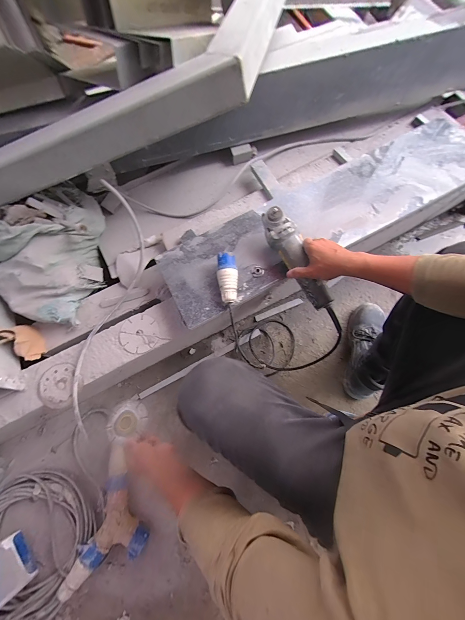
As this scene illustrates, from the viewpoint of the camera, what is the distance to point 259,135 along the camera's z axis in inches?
29.08

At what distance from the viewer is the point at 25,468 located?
717 mm

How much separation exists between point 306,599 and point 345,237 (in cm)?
64.9

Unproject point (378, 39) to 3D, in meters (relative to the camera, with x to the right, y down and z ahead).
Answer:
(0.384, -0.712, 0.637)

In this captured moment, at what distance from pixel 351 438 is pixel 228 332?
509mm

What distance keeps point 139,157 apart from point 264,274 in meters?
0.52

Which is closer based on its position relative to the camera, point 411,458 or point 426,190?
point 411,458

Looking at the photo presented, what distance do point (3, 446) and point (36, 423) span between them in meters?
0.10

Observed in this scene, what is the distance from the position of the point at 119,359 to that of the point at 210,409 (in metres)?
0.40

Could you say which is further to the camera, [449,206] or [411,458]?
[449,206]

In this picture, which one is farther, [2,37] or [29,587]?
[29,587]

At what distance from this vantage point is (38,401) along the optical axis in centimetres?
59.2

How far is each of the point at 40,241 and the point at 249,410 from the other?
670mm

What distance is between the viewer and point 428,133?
683mm

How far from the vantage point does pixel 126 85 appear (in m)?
0.54

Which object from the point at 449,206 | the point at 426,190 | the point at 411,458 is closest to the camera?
the point at 411,458

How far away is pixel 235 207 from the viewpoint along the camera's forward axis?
2.350 ft

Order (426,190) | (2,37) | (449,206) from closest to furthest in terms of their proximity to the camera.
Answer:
(2,37), (426,190), (449,206)

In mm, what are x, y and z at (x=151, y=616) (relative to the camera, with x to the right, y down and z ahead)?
(-215, 818, 646)

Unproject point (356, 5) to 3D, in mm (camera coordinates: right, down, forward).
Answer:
(453, -1110, 883)

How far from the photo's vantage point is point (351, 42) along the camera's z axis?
2.053ft

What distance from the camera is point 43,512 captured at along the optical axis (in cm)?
69.6

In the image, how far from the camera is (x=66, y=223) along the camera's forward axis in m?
0.63
